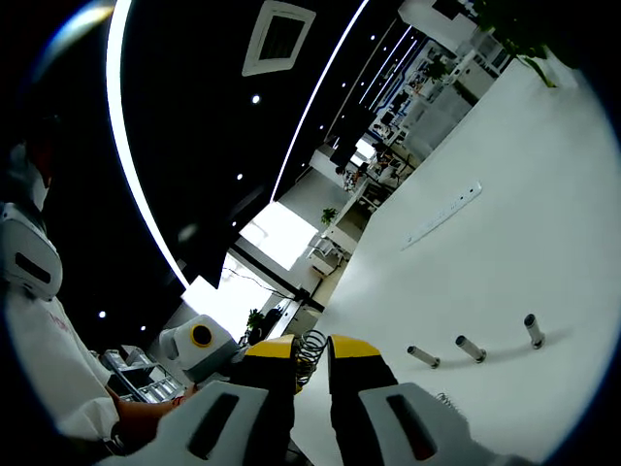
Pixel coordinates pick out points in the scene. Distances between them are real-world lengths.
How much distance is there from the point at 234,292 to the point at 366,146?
16.760 feet

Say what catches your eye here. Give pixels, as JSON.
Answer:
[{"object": "table", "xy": [543, 222]}]

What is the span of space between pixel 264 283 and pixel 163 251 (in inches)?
100.10

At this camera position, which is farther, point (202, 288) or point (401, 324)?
point (202, 288)

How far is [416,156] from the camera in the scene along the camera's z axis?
3.091 ft

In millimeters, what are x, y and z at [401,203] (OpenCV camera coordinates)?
(388, -168, 847)

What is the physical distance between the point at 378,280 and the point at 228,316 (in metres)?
4.33

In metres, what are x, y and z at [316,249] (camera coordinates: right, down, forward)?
(0.061, 0.217, 5.008)

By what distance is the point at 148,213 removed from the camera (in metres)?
1.76

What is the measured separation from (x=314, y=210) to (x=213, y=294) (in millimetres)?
3302

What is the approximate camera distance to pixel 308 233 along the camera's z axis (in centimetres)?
535.4

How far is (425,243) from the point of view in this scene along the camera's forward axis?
0.45 m

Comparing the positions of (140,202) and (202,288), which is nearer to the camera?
(140,202)

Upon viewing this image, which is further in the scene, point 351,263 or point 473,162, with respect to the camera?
point 351,263

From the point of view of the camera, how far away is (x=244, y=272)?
4545mm

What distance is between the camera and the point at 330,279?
4.79m

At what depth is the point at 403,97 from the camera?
16.195ft

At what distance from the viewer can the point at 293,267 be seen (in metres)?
5.15
